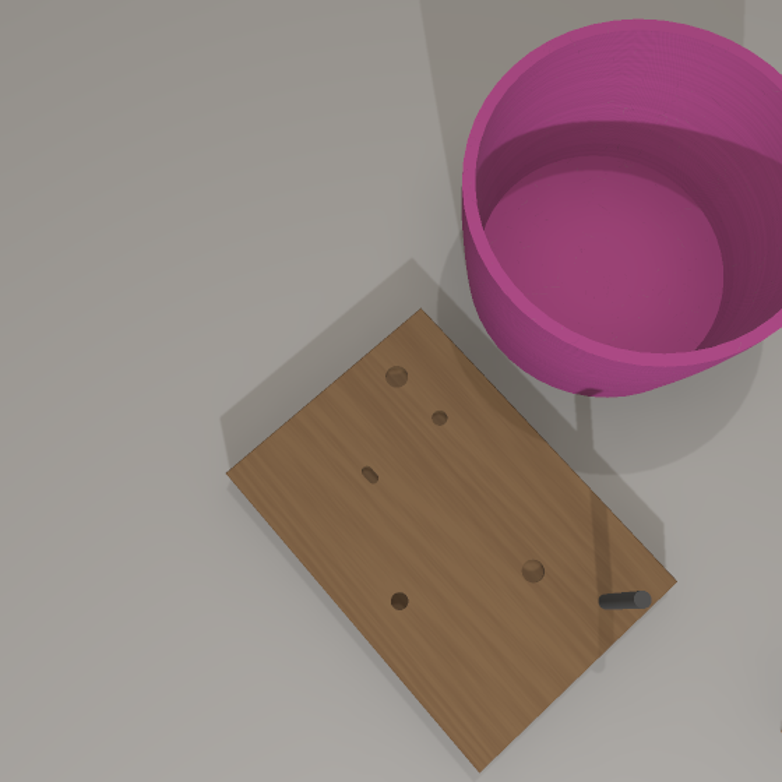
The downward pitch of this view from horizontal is 76°.
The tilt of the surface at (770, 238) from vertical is 6°.
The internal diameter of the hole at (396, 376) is 1 centimeter.
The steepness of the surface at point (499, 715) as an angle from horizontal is 0°.
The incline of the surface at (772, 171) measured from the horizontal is 84°.
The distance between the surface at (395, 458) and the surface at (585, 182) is 16 centimeters.
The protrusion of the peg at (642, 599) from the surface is 5 centimeters.
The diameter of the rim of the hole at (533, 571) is 1 centimeter.
